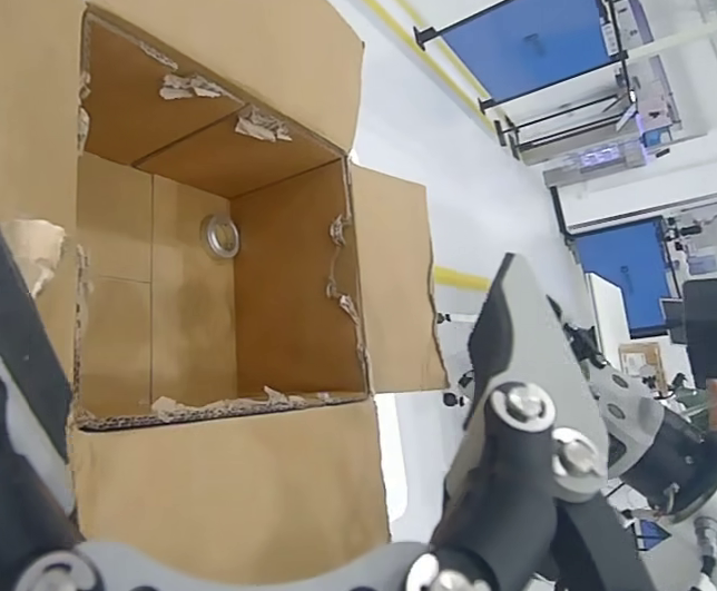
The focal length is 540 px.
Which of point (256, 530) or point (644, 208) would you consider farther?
point (644, 208)

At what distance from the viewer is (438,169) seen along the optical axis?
11.132 ft

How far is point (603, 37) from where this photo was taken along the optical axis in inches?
148.56

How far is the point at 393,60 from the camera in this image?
3096 millimetres

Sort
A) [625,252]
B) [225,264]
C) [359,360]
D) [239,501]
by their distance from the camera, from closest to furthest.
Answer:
[239,501]
[359,360]
[225,264]
[625,252]

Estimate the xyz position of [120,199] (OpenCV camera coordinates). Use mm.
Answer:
(-216, -87, 455)

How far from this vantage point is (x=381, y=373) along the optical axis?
50.7cm

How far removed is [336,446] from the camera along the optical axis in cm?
41.5

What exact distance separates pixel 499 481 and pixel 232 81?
35.0 cm

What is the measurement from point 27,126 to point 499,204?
448.6 centimetres

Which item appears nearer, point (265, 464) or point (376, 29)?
point (265, 464)

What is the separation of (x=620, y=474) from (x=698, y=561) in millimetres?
68

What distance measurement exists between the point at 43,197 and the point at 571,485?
20.9 centimetres

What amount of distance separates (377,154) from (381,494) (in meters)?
2.35

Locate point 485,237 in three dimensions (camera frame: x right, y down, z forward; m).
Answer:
(0.884, -0.416, 3.950)

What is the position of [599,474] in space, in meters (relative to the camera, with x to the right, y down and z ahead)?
(0.037, 0.028, 0.094)

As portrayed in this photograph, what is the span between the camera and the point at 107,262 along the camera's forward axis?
43.4 centimetres

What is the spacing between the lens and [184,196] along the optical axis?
0.53m

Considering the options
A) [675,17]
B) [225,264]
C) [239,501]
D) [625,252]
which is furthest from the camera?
[625,252]

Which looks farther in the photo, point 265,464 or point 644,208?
point 644,208

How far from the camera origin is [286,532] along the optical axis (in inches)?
13.34

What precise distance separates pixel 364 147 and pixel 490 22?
1.60 meters

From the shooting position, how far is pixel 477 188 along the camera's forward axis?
13.163ft
